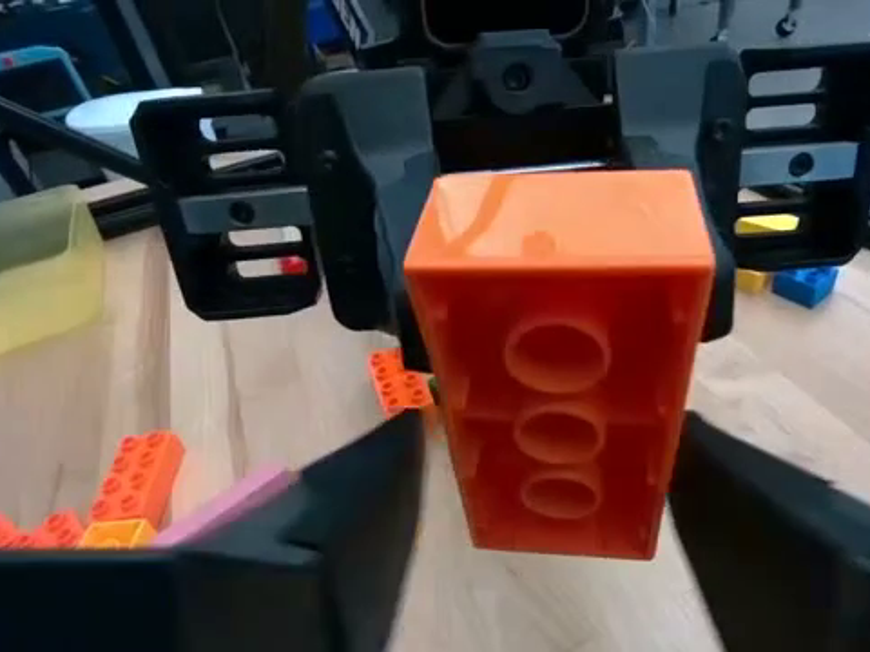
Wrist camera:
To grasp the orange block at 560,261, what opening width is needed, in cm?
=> 3.2 cm
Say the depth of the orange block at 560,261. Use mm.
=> 64 mm
